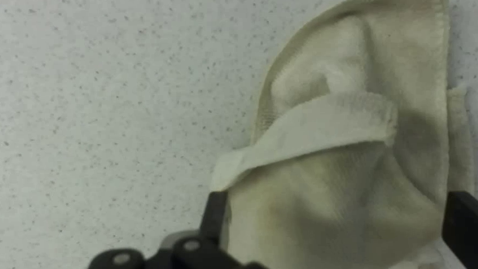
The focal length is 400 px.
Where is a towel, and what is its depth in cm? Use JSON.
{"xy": [348, 168], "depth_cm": 18.3}
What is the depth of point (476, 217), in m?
0.135
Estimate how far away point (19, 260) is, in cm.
28.8
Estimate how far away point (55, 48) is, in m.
0.222
